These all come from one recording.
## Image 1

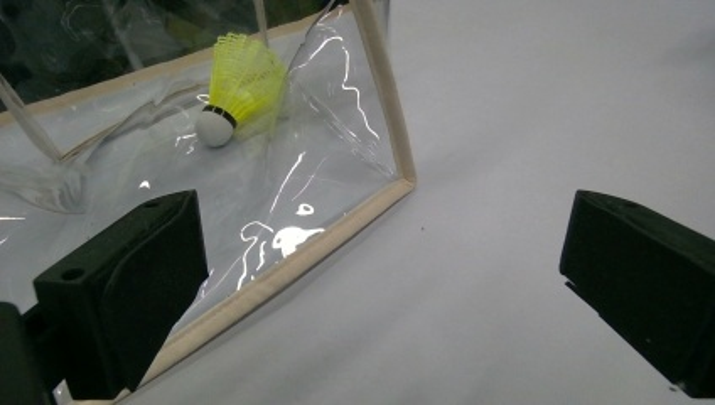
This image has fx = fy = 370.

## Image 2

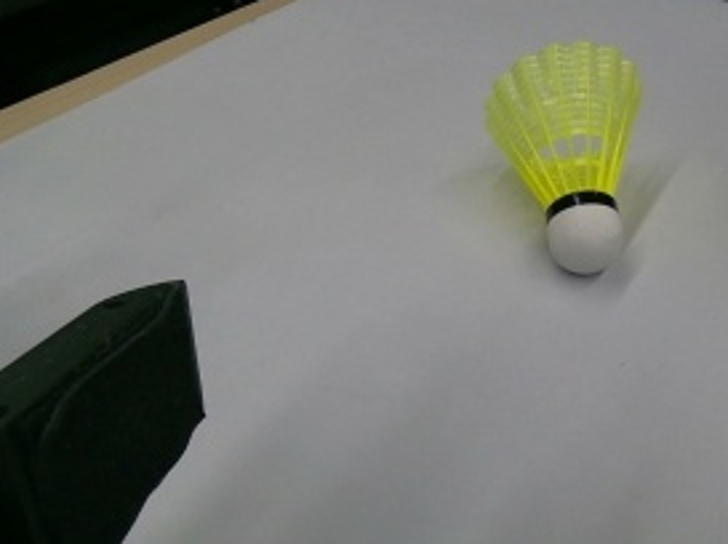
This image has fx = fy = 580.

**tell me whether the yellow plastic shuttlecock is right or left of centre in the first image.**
left

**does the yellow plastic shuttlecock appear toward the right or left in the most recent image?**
right

